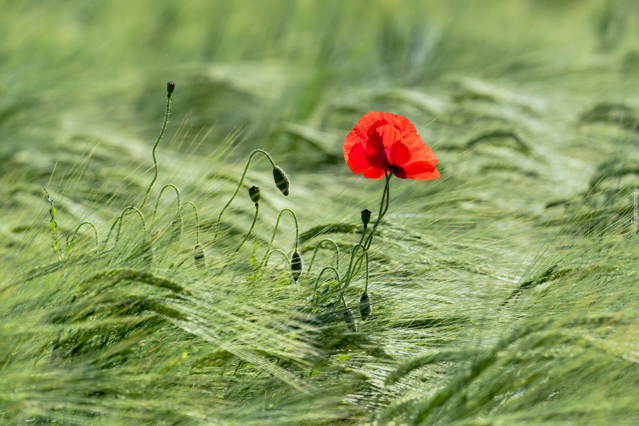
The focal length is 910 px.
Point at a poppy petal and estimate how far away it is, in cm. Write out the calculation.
Location: (381, 121)
Endpoints: (353, 127), (411, 122)
Apparent size = √((411 - 353)² + (127 - 122)²) = 58 px
Real size ≈ 4.7 cm
Distance from the camera = focal length · real size / apparent size = 910 · 4.7 / 58 = 73.7 cm
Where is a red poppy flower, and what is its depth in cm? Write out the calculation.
Location: (388, 148)
Endpoints: (346, 135), (436, 163)
Apparent size = √((436 - 346)² + (163 - 135)²) = 94 px
Real size ≈ 7.5 cm
Distance from the camera = focal length · real size / apparent size = 910 · 7.5 / 94 = 72.6 cm
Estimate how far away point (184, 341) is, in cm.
69.7
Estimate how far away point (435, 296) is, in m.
0.780
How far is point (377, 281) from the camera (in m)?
0.784
